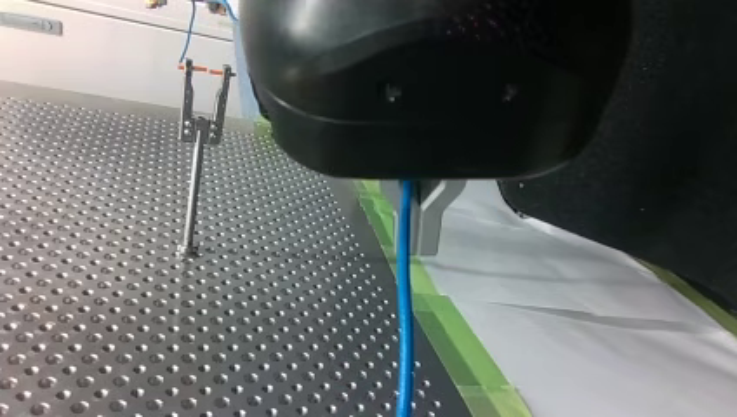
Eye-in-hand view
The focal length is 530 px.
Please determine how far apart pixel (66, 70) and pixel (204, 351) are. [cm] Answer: about 103 cm
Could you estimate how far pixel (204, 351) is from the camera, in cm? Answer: about 38 cm
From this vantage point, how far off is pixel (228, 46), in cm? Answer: about 120 cm
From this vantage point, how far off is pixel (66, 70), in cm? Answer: about 115 cm
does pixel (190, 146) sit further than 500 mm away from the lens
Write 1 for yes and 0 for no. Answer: 1
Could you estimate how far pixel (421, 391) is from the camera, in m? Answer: about 0.40 m
